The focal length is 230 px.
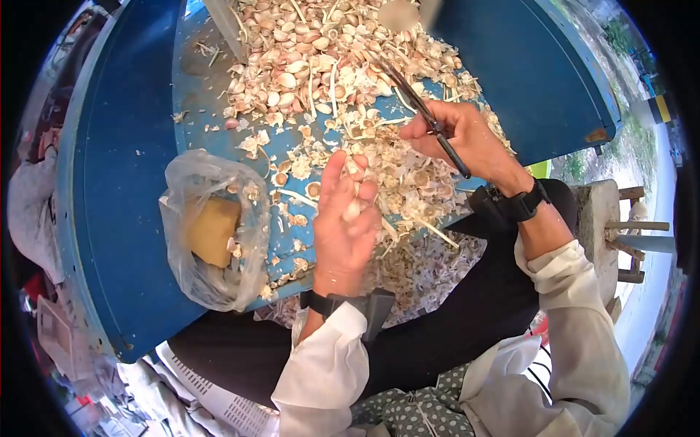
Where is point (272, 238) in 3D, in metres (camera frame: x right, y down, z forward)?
(-0.120, 0.032, 0.330)

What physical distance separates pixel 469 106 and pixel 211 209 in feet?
1.19

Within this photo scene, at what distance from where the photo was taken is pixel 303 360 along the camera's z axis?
220 mm

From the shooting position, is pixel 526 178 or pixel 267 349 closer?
pixel 526 178

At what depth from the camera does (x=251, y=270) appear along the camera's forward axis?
289mm

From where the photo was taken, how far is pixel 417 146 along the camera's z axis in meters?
0.24

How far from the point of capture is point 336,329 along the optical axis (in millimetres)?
227

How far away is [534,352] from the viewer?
235 millimetres

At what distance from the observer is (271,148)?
13.24 inches

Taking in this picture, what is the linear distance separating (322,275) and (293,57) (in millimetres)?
325

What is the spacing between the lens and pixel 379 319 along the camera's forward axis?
0.863 ft

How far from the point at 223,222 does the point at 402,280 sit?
16.83 inches

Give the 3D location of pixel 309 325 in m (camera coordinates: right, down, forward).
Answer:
(-0.049, 0.131, 0.248)

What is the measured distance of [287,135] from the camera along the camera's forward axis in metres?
0.34

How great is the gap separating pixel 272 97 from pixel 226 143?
0.11 m

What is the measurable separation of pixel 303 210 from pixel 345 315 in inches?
6.73

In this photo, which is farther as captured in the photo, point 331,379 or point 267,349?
point 267,349

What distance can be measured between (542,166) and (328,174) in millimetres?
792

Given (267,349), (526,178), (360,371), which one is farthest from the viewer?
(267,349)

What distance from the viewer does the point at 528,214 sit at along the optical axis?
0.20 metres

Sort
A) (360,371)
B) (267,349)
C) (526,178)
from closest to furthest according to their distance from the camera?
(526,178) → (360,371) → (267,349)

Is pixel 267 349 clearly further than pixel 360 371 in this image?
Yes

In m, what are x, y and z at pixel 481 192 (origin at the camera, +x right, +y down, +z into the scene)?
(0.171, -0.034, 0.255)
